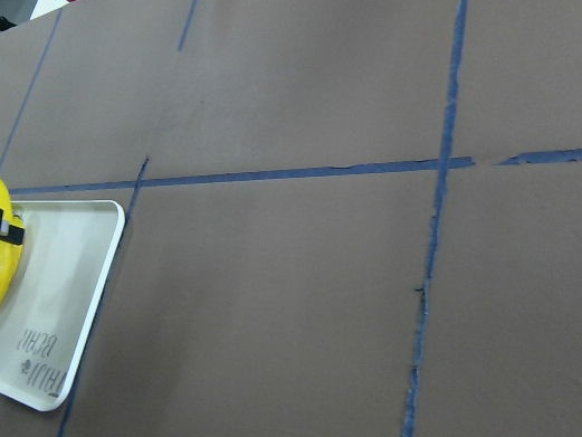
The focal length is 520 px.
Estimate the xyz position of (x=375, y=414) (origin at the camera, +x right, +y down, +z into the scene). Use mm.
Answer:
(66, 151, 399)

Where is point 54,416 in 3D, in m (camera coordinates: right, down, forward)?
(-0.277, 0.232, 0.595)

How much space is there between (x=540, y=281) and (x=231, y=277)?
0.285 m

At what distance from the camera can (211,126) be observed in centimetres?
63.2

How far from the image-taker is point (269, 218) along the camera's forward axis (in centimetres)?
52.9

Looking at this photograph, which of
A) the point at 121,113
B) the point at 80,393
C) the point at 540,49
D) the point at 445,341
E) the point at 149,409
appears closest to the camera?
the point at 445,341

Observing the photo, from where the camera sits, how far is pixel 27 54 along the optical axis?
1024 millimetres

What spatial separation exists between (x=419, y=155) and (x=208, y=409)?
12.01 inches

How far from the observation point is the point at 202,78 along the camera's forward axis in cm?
67.8

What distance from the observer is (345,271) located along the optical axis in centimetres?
45.9

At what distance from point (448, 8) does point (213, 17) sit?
34.2 cm

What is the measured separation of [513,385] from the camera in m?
0.357

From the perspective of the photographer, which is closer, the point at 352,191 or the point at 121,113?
the point at 352,191

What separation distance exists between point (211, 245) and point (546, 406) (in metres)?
0.348

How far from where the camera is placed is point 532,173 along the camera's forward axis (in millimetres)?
403

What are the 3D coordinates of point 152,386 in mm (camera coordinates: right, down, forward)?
(-144, 175, 533)

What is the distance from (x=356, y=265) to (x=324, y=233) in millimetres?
49

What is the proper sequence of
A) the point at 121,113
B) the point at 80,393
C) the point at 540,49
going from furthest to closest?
the point at 121,113 > the point at 80,393 > the point at 540,49

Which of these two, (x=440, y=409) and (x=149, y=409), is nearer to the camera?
(x=440, y=409)

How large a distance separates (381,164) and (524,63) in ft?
0.474

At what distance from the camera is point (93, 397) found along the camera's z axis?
0.573m

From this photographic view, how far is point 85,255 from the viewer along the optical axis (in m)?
0.674
